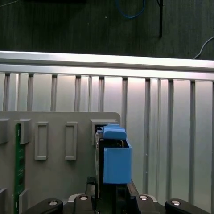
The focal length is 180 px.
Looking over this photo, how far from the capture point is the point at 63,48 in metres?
1.131

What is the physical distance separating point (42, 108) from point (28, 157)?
3.17 inches

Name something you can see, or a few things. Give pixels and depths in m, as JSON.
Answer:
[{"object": "green memory stick", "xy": [19, 165], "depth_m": 0.256}]

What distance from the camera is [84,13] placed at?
45.58 inches

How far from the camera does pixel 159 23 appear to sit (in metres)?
1.170

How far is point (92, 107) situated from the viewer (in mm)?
296

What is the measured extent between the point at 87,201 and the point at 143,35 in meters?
1.230

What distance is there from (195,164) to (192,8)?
4.174ft

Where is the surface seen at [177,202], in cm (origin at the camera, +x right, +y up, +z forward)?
(4.1, -5.6, 10.4)

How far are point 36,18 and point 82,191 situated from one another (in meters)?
1.192

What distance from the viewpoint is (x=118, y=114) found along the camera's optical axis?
0.295m

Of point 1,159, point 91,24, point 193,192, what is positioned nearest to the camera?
point 1,159

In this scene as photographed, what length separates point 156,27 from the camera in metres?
1.191

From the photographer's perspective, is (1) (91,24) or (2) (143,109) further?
(1) (91,24)

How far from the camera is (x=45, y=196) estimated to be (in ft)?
0.897

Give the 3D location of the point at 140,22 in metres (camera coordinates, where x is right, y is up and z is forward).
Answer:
(0.223, 0.565, 1.185)

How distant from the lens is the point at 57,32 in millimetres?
1136
